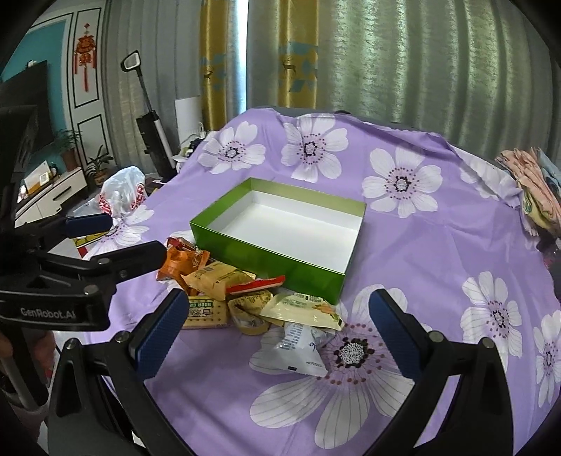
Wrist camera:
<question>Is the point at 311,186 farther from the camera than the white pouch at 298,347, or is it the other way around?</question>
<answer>The point at 311,186</answer>
